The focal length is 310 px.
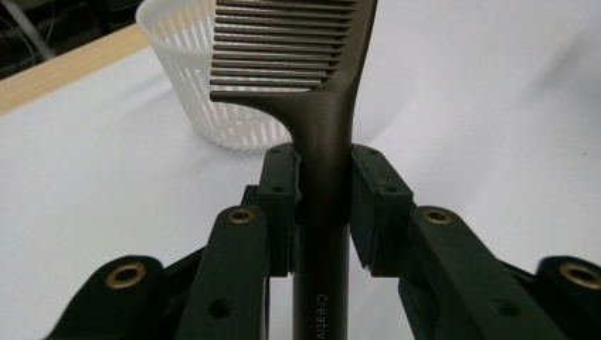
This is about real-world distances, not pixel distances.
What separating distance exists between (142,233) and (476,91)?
0.956 feet

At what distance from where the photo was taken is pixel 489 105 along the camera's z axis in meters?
0.262

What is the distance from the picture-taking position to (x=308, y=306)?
0.291ft

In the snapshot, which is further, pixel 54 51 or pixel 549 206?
pixel 54 51

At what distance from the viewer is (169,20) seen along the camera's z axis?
0.200 metres

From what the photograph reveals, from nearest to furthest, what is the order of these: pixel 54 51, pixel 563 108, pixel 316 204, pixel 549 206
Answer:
1. pixel 316 204
2. pixel 549 206
3. pixel 563 108
4. pixel 54 51

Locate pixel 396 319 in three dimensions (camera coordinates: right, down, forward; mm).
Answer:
(51, 80, 164)

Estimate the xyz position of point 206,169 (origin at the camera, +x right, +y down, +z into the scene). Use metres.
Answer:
(-0.069, -0.001, 0.226)

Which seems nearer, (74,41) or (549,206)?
(549,206)

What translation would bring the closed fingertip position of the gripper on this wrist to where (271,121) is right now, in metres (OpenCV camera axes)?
(-0.030, -0.036, 0.100)

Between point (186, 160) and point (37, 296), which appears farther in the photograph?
point (186, 160)

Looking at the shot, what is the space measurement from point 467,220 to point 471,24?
25.3cm

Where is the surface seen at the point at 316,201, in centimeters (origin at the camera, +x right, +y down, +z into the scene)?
(0.5, 0.9, 9.2)

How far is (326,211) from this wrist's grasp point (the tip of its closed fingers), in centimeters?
2.2

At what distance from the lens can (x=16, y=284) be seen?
17.9cm

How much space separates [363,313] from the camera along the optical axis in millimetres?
167

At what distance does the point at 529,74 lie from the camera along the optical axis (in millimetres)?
285

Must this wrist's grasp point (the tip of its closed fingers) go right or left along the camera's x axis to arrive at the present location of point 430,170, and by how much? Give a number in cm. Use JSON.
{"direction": "right", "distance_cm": 8.4}

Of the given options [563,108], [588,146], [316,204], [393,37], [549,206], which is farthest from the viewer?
[393,37]

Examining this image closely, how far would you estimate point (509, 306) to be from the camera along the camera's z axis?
1.93 inches

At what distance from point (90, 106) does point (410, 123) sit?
27.7 cm

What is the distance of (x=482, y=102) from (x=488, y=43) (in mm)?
97

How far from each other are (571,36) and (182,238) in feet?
1.392

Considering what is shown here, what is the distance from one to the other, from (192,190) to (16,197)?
0.124 meters

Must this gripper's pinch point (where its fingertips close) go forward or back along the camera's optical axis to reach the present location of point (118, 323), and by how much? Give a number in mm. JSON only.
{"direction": "back", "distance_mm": 63}

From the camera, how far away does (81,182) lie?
0.221 metres

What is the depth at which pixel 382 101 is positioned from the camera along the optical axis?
0.267m
